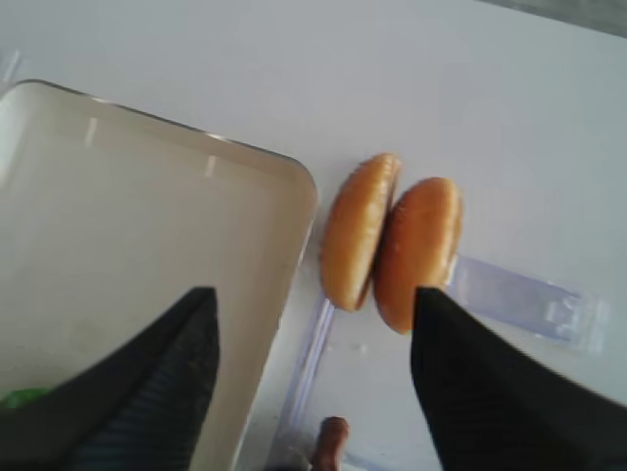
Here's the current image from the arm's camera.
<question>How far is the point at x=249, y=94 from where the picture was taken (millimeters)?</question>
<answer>359 millimeters.</answer>
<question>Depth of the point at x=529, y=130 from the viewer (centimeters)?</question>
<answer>34.1 centimeters.</answer>
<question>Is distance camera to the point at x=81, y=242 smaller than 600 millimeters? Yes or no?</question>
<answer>Yes.</answer>
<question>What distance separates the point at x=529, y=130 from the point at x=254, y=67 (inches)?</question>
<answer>8.1 inches.</answer>
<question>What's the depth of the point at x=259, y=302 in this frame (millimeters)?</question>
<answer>333 millimeters.</answer>
